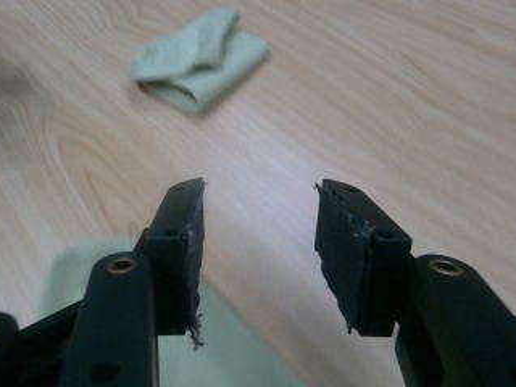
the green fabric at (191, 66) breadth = 3 inches
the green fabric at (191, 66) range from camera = 9 inches
